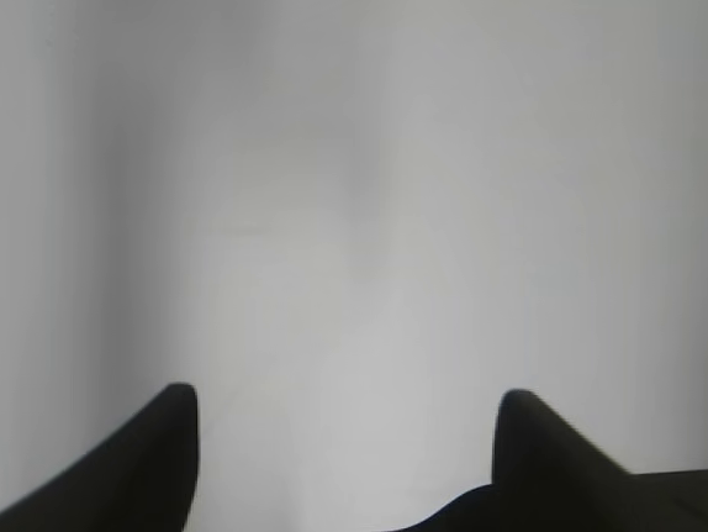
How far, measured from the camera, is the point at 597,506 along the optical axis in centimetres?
8.2

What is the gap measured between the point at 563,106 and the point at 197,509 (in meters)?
0.315

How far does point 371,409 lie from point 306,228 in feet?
0.372

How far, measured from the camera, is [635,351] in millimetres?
361

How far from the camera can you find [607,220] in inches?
13.85

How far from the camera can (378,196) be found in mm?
346

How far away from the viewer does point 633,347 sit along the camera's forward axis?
1.182 ft

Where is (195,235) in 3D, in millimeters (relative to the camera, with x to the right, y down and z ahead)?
(-91, -18, 345)

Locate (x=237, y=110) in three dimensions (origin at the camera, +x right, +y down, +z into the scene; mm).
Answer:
(-65, -87, 337)

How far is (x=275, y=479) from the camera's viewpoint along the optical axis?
0.365 meters

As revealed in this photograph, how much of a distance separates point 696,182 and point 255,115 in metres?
0.251

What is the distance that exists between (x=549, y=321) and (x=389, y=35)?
187 mm

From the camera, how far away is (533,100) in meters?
0.342

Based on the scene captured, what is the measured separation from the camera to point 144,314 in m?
0.350

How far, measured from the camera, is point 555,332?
0.359 m

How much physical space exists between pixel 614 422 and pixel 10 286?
1.177ft

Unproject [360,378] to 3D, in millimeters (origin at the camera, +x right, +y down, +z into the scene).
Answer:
(4, 66, 358)

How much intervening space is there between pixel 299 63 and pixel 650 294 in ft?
0.787
